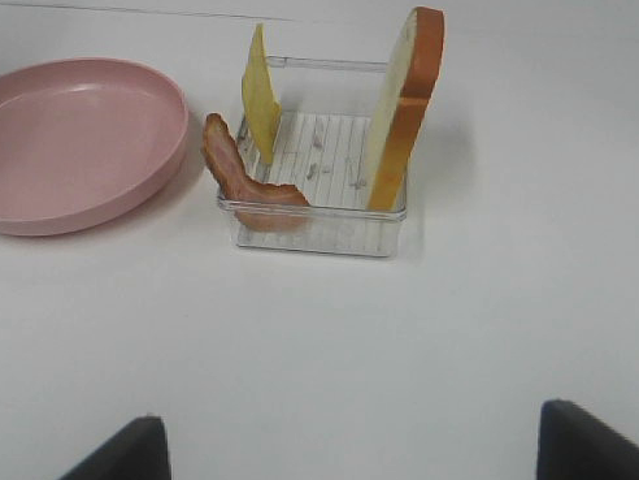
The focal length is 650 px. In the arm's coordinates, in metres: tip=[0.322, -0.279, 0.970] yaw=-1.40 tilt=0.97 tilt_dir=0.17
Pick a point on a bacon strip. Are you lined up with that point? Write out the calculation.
Bacon strip: at (221, 155)
Spot straight below the gripper: below the picture
Offset right in the picture ≈ -0.074 m
Offset up in the picture ≈ 0.281 m
Picture right, in the arm's axes = (cos(yaw), sin(yaw)) = (cos(-1.40), sin(-1.40)) = (0.170, -0.985)
Picture up, in the arm's axes = (-sin(yaw), cos(yaw)) = (0.985, 0.170)
Move = offset right × picture right + offset up × picture up = -0.074 × (0.170, -0.985) + 0.281 × (0.985, 0.170) = (0.264, 0.121) m
Goal = tip + move = (0.322, -0.279) + (0.264, 0.121) = (0.586, -0.158) m
Distance to move = √(0.264² + 0.121²) = 0.290 m
Lined up (within 0.02 m)? 0.290 ≥ 0.02, so no
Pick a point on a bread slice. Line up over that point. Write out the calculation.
Bread slice: at (414, 61)
Spot straight below the gripper: below the picture
Offset right in the picture ≈ 0.052 m
Offset up in the picture ≈ 0.308 m
Picture right, in the arm's axes = (cos(yaw), sin(yaw)) = (cos(-1.40), sin(-1.40)) = (0.170, -0.985)
Picture up, in the arm's axes = (-sin(yaw), cos(yaw)) = (0.985, 0.170)
Move = offset right × picture right + offset up × picture up = 0.052 × (0.170, -0.985) + 0.308 × (0.985, 0.170) = (0.312, 0.001) m
Goal = tip + move = (0.322, -0.279) + (0.312, 0.001) = (0.634, -0.278) m
Distance to move = √(0.312² + 0.001²) = 0.312 m
Lined up to begin with (within 0.02 m)? 0.312 ≥ 0.02, so no
